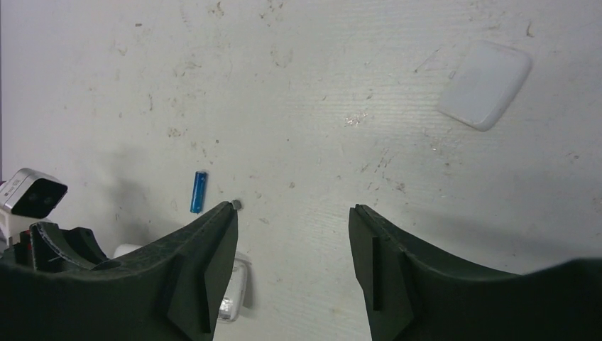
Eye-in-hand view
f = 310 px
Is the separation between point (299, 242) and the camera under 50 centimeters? yes
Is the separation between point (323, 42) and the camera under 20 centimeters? no
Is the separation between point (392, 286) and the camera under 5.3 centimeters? no
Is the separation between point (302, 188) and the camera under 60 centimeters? yes
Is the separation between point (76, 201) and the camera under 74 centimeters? yes
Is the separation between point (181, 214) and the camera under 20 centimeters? no
